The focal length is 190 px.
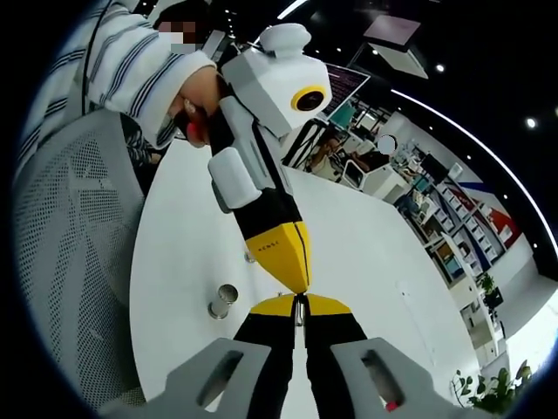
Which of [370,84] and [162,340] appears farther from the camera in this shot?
[370,84]

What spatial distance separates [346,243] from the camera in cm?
44.3

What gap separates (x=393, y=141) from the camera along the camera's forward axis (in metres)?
1.998

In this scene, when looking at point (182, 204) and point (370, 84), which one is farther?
point (370, 84)

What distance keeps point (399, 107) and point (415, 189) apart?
318.8cm

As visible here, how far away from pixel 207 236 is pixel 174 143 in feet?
0.944

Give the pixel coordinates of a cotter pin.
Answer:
(299, 316)

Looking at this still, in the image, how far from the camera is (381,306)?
0.336 m

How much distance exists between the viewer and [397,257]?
55.0 cm

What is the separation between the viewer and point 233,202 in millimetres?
92

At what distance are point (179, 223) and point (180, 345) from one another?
177 mm

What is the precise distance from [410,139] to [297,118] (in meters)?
6.117

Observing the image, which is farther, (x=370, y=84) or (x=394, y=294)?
(x=370, y=84)

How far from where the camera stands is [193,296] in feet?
0.612

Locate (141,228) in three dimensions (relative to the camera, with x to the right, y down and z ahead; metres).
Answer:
(-0.214, 0.021, 0.201)

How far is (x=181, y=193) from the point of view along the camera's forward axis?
286 mm

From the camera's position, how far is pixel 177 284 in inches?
7.26

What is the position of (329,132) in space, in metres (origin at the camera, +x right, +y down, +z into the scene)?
(0.530, -1.126, 2.360)
